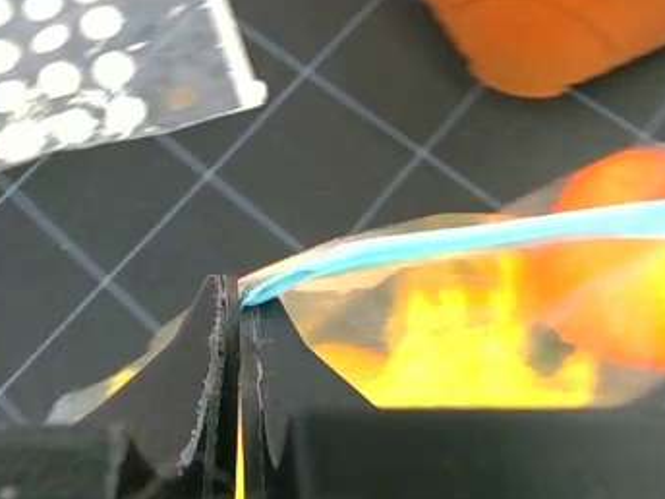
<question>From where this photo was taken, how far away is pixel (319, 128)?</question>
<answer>54.8cm.</answer>
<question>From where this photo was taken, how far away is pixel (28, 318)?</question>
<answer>50.8cm.</answer>
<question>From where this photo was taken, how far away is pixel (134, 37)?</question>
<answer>57.2cm.</answer>
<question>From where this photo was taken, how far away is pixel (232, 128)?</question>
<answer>55.0cm.</answer>
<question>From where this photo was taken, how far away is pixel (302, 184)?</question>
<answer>53.3cm.</answer>
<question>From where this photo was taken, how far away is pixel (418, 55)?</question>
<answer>56.4cm.</answer>
